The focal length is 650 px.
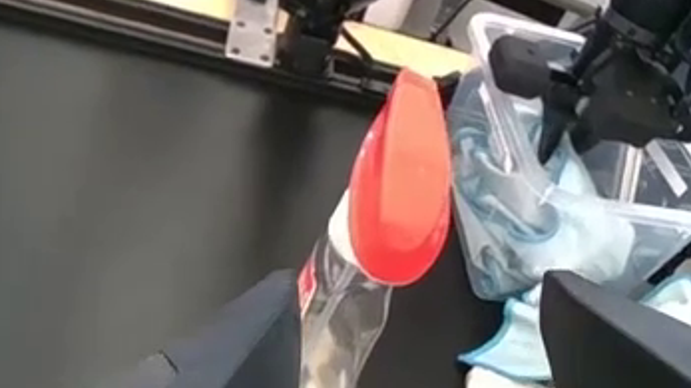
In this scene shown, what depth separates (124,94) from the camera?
1.993 ft

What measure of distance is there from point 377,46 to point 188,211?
368 millimetres

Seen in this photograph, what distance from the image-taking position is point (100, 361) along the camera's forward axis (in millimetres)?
426

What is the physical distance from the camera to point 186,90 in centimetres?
63.9

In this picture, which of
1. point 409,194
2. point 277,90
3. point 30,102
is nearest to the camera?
point 409,194

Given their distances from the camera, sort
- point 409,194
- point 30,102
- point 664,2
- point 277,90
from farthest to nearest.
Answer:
point 277,90 > point 30,102 > point 664,2 > point 409,194

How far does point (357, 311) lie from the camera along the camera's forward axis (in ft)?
0.881

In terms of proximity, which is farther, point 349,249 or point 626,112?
point 626,112

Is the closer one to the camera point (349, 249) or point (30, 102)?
point (349, 249)

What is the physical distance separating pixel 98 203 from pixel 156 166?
64 millimetres

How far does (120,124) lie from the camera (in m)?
0.579

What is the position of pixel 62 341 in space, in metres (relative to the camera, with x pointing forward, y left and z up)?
(0.427, 0.185, -0.097)

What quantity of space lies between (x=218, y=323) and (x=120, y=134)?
52.6cm

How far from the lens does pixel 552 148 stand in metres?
0.552

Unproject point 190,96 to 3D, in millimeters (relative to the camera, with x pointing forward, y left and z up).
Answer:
(634, 150, 95)

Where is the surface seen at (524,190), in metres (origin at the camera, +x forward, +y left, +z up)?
(0.458, -0.128, 0.003)

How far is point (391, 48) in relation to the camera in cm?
80.2

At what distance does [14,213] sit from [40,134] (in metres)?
0.090

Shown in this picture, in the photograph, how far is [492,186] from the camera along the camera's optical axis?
54.2 centimetres

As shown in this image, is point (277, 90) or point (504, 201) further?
point (277, 90)

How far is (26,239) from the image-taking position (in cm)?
47.1

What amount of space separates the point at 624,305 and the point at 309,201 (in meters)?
0.502

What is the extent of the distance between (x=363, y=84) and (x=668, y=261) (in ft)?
1.165
